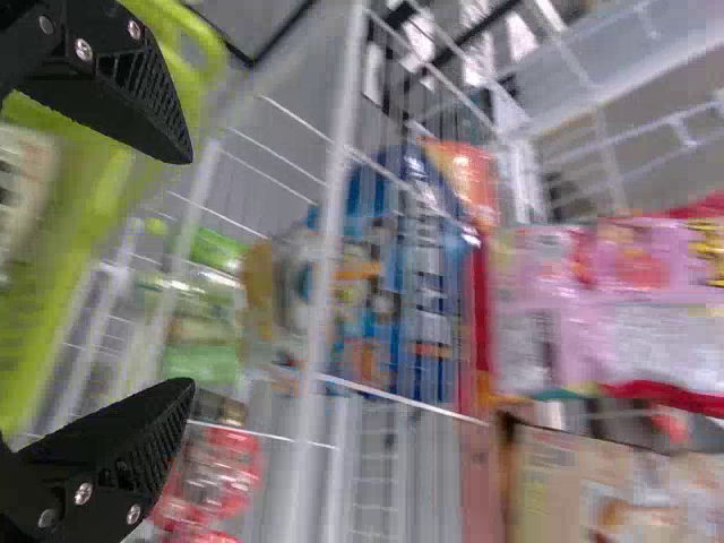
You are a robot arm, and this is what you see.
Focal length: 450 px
<question>Along the viewing direction, how far away is the surface at (x=338, y=258)? Give it in cm.</question>
<answer>Roughly 45.7 centimetres.</answer>
<question>What depth does the camera see the surface at (x=244, y=270) at? Give it in cm.</question>
<answer>Close to 53.4 centimetres.</answer>
<question>The surface at (x=567, y=246) — depth? Give it in cm.</question>
<answer>34.7 centimetres.</answer>
<question>At what distance from the camera does the surface at (x=361, y=226) appear? Give it in cm.</question>
<answer>That's 46.2 centimetres.</answer>
<question>Of the surface at (x=378, y=362) and the surface at (x=286, y=246), which one is farther from the camera?</question>
<answer>I think the surface at (x=286, y=246).</answer>
